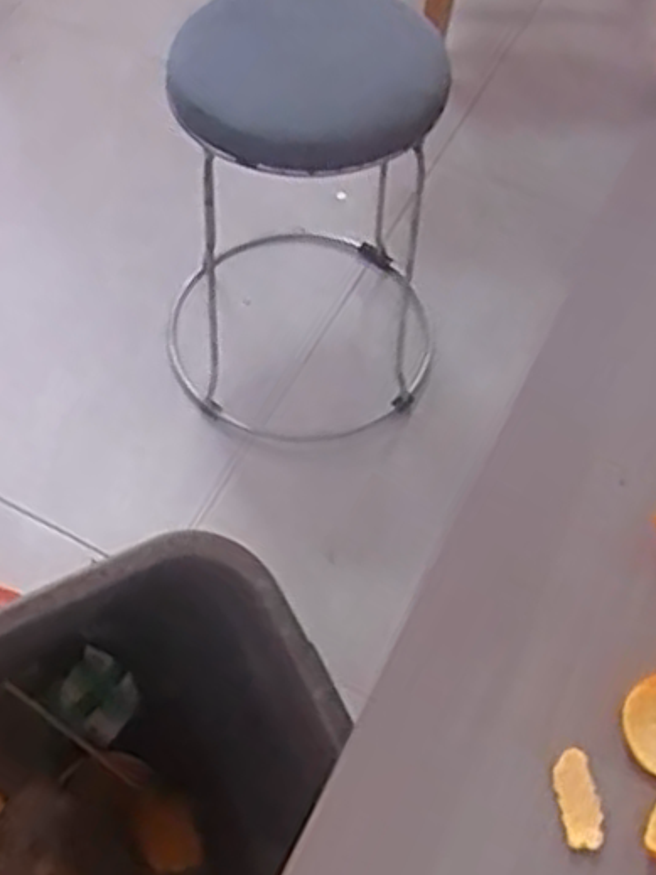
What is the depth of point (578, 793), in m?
0.519
